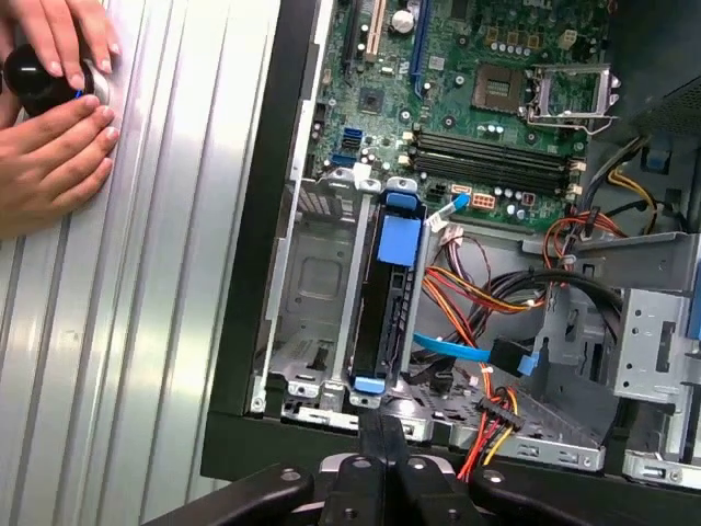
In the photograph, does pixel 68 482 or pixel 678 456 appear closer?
pixel 678 456

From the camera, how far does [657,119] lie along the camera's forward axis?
1.103 ft

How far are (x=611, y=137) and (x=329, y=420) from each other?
34.8 centimetres

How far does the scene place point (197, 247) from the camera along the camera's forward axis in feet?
1.32

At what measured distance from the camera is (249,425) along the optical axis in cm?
22.6

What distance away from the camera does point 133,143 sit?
402 millimetres

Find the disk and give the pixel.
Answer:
(393,301)

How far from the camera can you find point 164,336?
1.315 ft

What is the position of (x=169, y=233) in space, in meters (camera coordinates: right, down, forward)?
(-0.169, -0.032, 0.402)

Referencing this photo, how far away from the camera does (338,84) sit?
1.256 ft

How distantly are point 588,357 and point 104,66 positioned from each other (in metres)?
0.51

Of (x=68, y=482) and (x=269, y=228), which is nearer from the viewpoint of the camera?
(x=269, y=228)

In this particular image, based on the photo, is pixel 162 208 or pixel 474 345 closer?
pixel 474 345

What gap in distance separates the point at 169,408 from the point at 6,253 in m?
0.21

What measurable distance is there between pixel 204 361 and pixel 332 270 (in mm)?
146

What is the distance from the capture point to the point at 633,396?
23.6 centimetres

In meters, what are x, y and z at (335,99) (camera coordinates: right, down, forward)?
(-0.013, -0.150, 0.383)

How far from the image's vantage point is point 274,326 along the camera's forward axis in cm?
23.2
